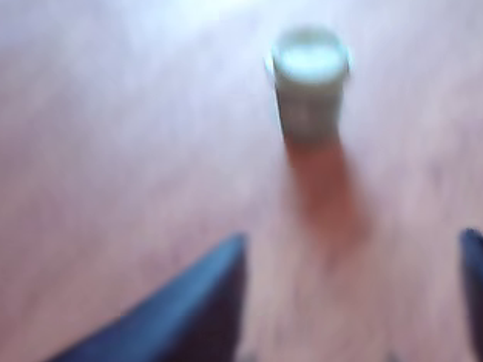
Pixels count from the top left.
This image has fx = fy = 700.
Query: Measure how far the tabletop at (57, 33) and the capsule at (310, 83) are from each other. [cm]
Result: 17.2 cm
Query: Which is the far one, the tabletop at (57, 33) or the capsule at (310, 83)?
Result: the tabletop
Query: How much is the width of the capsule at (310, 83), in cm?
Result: 2.9 cm
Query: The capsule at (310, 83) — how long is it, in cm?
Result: 5.3 cm
